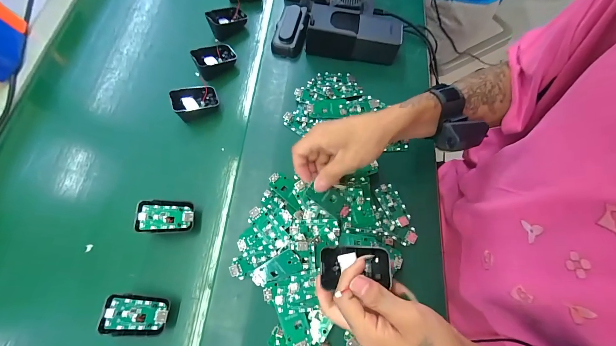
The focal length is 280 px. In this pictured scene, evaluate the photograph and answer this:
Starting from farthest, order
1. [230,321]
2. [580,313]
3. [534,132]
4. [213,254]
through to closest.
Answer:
[213,254] → [230,321] → [534,132] → [580,313]

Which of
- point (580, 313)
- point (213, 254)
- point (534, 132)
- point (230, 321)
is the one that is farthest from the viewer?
point (213, 254)

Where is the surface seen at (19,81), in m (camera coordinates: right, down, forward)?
(-0.480, -0.153, 0.459)

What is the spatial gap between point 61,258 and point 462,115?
715mm

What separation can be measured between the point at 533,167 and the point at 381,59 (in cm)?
30.0

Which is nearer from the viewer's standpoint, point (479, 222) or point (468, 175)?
point (479, 222)

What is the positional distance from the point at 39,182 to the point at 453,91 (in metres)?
0.706

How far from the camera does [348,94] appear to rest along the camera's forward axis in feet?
1.488

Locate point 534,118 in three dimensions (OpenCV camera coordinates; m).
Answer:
(0.266, -0.065, 0.323)

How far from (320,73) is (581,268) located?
0.407 metres

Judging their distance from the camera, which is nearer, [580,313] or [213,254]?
[580,313]

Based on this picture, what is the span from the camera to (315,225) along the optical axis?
35.9cm

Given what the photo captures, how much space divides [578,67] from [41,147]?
0.794 metres

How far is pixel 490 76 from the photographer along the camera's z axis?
0.354 meters

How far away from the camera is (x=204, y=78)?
480 mm

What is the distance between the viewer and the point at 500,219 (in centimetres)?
31.8

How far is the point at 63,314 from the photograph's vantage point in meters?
0.513

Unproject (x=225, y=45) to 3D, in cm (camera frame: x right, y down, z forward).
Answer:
(-14.4, -22.3, 48.1)

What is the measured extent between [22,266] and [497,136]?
81.4 cm

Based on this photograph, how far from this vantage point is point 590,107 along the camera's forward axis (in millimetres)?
227

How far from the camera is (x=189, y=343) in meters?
0.338

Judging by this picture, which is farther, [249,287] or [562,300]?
[249,287]

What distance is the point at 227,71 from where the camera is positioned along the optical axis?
48.9 centimetres
